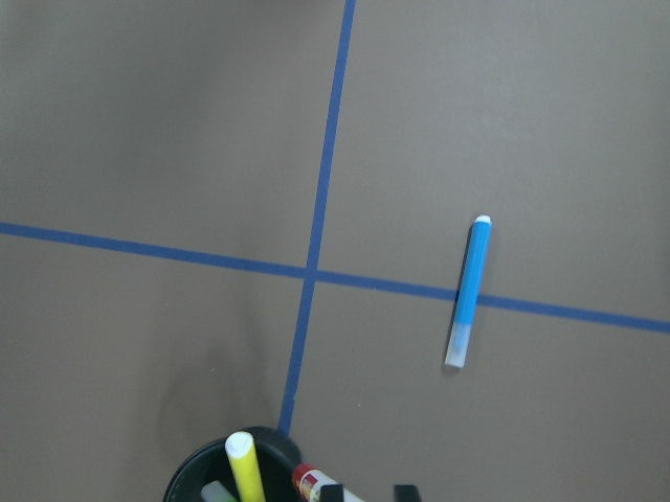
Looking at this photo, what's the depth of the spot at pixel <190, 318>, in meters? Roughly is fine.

Estimated at 0.42 m.

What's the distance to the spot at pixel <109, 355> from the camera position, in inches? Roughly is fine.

16 in.

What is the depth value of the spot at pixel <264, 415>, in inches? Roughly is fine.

It's about 16 in away.

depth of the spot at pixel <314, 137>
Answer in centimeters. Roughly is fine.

Maybe 46 cm.

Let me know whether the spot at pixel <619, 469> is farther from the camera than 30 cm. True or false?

True.

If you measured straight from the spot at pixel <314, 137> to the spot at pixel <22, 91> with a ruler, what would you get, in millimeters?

Just about 285 mm.

